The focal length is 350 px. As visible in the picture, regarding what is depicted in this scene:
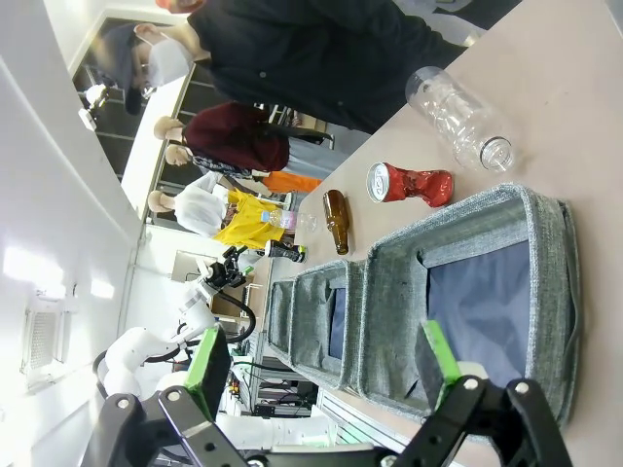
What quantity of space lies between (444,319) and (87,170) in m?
3.510

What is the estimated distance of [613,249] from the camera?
0.751 feet

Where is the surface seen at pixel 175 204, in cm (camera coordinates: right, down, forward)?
(-102.8, -28.2, 250.8)

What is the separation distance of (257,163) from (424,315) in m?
1.873

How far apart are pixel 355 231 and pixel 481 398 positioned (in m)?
0.707

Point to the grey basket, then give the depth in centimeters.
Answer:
(545,244), 23.6 centimeters

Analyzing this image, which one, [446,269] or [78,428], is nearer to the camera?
[446,269]

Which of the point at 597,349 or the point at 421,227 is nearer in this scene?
the point at 597,349

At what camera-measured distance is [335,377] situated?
597mm

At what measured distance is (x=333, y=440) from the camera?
0.965 meters

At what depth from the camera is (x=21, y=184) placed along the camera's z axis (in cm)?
181.5

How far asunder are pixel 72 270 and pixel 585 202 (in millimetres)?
3810

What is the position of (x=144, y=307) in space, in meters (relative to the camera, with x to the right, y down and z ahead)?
(-2.869, 1.116, 5.499)

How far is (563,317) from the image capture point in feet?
0.765

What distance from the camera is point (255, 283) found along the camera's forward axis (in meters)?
2.712

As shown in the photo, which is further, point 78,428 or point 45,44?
point 78,428

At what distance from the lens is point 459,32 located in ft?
5.047

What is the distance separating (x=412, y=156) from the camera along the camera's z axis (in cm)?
60.0

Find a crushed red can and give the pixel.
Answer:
[409,184]
